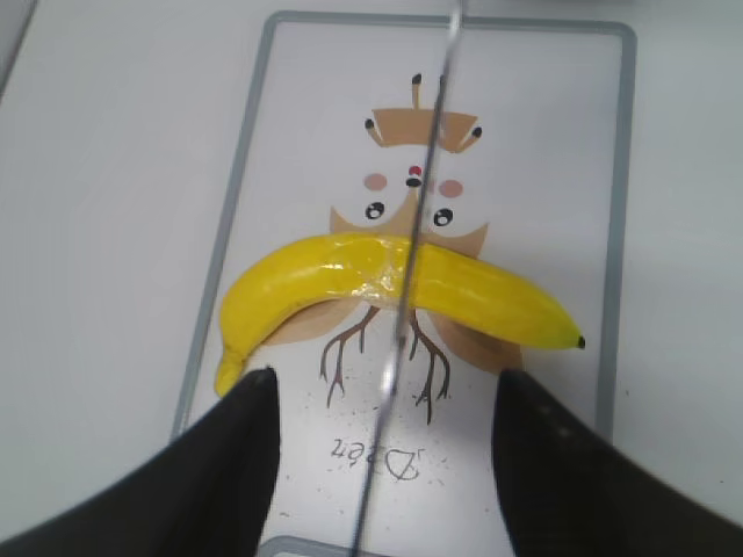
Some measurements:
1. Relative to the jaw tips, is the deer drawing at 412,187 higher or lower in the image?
The deer drawing at 412,187 is higher in the image.
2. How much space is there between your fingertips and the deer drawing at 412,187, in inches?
8.9 in from the fingertips.
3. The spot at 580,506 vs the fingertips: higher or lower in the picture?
In the picture, the spot at 580,506 appears lower than the fingertips.
